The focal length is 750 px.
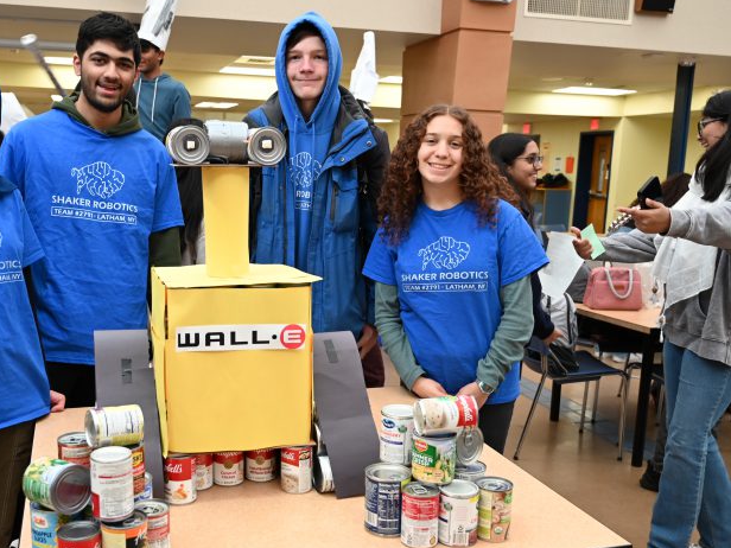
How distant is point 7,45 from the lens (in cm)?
593

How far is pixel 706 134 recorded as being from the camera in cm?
247

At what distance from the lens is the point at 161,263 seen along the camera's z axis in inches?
81.1

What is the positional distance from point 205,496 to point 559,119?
14.7 metres

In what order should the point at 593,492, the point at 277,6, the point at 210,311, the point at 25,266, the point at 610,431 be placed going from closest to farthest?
the point at 210,311 → the point at 25,266 → the point at 593,492 → the point at 610,431 → the point at 277,6

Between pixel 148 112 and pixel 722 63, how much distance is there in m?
6.88

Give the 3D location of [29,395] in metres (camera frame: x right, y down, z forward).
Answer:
(-0.79, 0.29, 1.69)

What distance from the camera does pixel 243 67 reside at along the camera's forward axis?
1049 cm

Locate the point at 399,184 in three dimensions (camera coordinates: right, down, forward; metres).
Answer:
(0.09, -0.24, 2.06)

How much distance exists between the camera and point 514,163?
3143 millimetres

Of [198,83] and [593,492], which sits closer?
[593,492]

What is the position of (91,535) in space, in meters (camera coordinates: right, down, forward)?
(-0.41, 0.40, 1.09)

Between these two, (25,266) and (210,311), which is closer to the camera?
(210,311)

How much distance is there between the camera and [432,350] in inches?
79.9

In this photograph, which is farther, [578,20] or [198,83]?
[198,83]

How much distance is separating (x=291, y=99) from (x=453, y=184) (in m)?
0.53

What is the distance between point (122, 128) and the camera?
6.56 feet

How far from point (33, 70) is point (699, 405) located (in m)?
9.73

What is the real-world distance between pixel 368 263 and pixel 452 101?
4.59m

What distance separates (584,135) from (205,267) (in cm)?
1404

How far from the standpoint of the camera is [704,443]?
2.52m

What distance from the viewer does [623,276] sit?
3.96 meters

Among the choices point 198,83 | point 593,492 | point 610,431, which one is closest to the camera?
point 593,492
